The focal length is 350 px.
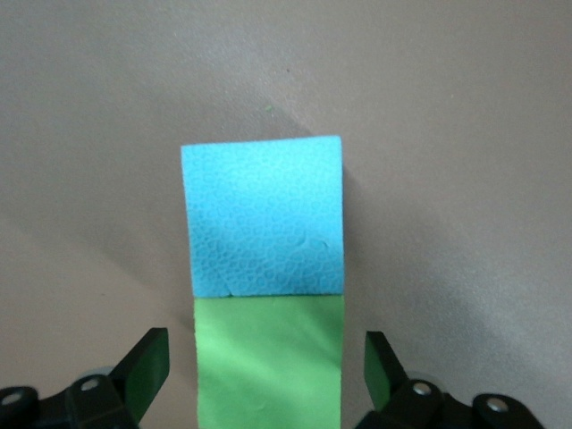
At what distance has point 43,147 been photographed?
196 mm

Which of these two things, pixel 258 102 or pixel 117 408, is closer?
pixel 117 408

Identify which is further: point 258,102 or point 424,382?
point 258,102

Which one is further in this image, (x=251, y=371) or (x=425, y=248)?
(x=425, y=248)

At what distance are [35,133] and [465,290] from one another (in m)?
0.257

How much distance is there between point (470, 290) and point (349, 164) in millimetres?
96

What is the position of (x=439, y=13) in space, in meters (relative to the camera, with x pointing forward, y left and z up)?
(0.173, -0.076, 0.103)

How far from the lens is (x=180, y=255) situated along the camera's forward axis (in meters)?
0.198

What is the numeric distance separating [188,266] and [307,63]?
0.129 metres

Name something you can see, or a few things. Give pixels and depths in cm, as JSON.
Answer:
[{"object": "sky-blue block", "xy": [263, 217], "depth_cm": 13.0}, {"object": "green block", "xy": [268, 363], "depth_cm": 13.9}]

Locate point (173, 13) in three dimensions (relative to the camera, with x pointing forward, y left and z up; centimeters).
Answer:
(18.2, 6.1, 10.8)

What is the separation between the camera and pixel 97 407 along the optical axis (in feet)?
0.308

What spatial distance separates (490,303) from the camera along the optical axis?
7.46 inches

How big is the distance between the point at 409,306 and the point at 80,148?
20.5 cm

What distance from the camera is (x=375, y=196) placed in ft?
0.612

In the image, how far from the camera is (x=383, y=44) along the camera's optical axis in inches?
6.95

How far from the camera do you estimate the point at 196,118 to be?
0.188m

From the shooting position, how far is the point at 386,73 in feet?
0.585
